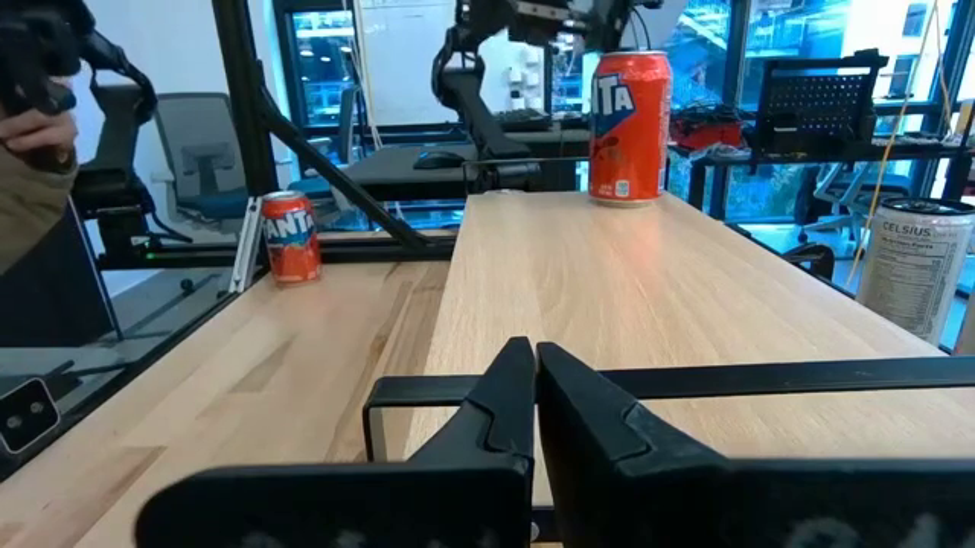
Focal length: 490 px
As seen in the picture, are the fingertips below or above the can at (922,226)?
below
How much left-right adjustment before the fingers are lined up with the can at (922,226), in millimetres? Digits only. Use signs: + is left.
-287
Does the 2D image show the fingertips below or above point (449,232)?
below
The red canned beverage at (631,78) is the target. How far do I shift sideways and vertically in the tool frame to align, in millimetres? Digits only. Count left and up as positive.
-94, 65
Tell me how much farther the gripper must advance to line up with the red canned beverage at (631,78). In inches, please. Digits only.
12.5
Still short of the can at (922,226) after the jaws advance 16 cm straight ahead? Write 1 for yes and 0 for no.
1
